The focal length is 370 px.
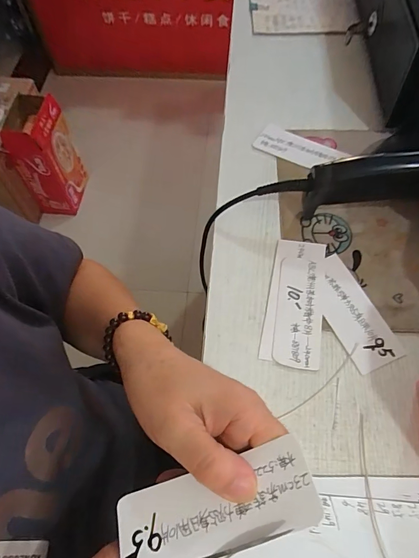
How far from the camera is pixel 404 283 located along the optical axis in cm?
32.8

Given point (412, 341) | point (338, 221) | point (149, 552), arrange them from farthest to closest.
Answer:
point (338, 221) > point (412, 341) > point (149, 552)

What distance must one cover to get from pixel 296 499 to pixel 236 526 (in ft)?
0.113

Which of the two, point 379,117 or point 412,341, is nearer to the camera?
point 412,341

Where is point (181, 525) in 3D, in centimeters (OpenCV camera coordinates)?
(-1.4, 13.0, 17.4)

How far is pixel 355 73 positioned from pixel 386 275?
0.939ft

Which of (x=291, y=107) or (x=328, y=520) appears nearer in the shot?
(x=328, y=520)

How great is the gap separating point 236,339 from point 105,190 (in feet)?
5.719

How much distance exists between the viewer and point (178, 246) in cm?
189.9

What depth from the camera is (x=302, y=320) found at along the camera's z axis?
31.0 cm

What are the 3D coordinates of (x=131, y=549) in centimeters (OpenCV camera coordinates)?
(-4.0, 14.2, 17.3)

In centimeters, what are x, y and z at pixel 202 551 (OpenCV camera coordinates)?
(-0.3, 13.8, 16.4)

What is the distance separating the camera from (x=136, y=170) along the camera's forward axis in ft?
6.142

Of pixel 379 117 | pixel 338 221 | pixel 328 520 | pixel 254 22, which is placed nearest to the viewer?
pixel 328 520

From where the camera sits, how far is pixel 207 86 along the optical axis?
6.006 ft

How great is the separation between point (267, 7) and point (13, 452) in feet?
2.078

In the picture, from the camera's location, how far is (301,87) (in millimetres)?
497

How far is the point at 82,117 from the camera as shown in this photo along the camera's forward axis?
1.869 metres

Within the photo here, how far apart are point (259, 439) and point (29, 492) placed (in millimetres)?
149

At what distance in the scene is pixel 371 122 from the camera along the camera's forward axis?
0.440m

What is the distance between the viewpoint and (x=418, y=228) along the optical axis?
1.183ft

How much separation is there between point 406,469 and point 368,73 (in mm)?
444

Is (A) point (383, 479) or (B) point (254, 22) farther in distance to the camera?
(B) point (254, 22)
